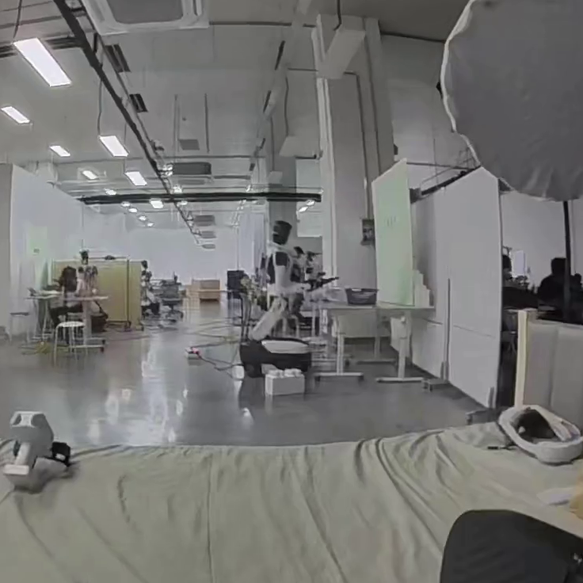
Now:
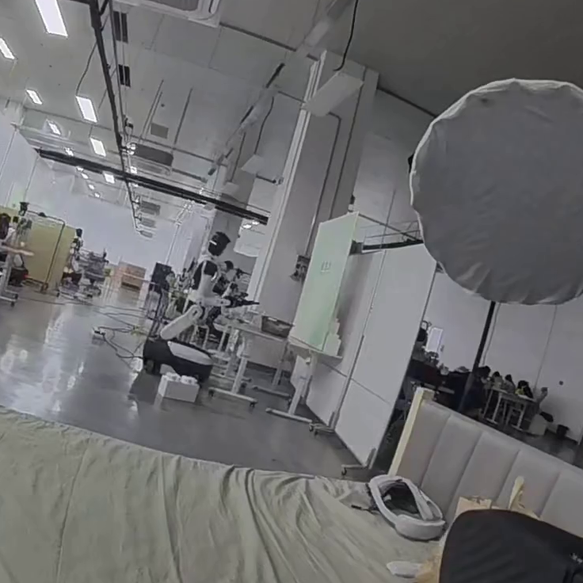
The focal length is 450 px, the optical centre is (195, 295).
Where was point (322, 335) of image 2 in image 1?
[409, 290]
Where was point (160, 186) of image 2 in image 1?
[207, 196]
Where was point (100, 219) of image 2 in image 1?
[160, 246]
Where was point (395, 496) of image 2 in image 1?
[528, 425]
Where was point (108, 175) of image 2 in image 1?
[155, 201]
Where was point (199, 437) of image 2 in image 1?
[318, 424]
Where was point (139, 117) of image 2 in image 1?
[166, 137]
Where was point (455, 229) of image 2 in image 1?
[505, 140]
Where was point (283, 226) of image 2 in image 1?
[338, 196]
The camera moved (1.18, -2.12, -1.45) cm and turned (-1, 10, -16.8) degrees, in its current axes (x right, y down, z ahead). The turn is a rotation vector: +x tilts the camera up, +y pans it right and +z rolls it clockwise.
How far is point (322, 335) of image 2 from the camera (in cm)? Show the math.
Same point in image 1: (409, 290)
Lens distortion: too large to triangulate
Depth by eye ≈ 428.3 cm
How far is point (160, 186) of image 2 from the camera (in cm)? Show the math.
Same point in image 1: (207, 196)
Lens distortion: small
Corrected for the turn = (207, 196) rotated by (1, -10, 16.8) degrees = (159, 184)
Shift in y = 184 - 186 = -2 px, too small to triangulate
Depth by eye ≈ 758.3 cm
